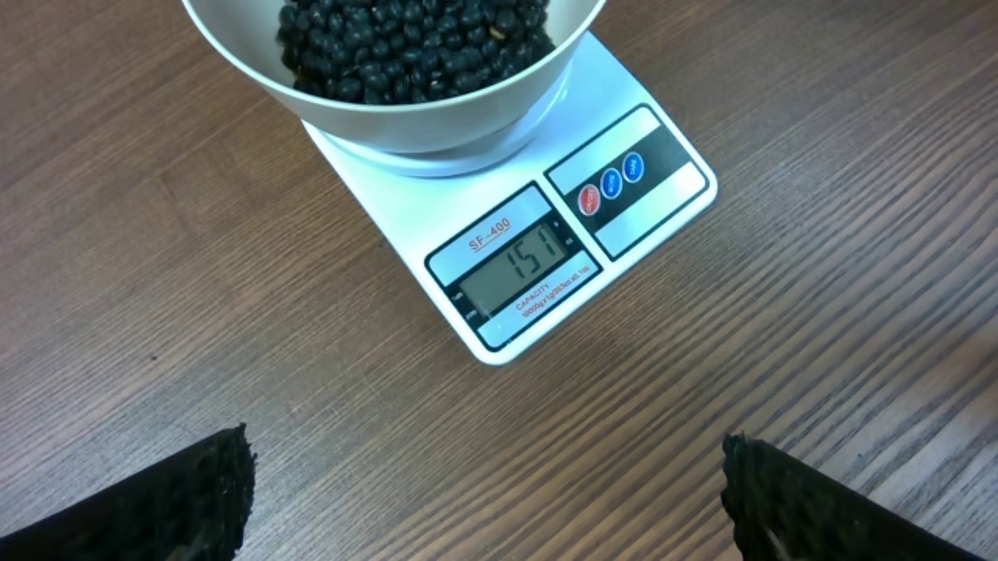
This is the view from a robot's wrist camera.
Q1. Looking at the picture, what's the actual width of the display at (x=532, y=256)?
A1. 0.020 m.

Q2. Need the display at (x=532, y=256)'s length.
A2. 0.052 m.

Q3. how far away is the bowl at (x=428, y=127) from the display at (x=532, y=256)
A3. 0.086 m.

